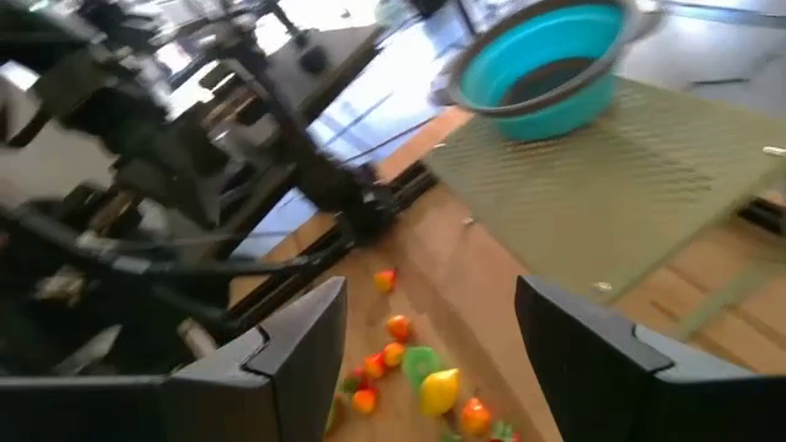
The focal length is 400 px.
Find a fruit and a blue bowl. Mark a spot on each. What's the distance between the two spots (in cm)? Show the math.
Fruit: pixel (440, 384), depth ≈ 46.6 cm
Blue bowl: pixel (533, 79), depth ≈ 50.6 cm
Offset across the image ≈ 39.5 cm
Depth offset = 50.6 - 46.6 = 4.0 cm
Straight-line distance = √(offset across the image² + depth offset²) = √(39.5² + 4.0²) = 39.7 cm
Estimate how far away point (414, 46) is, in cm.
331.7
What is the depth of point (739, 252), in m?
0.417
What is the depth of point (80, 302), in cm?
62.8
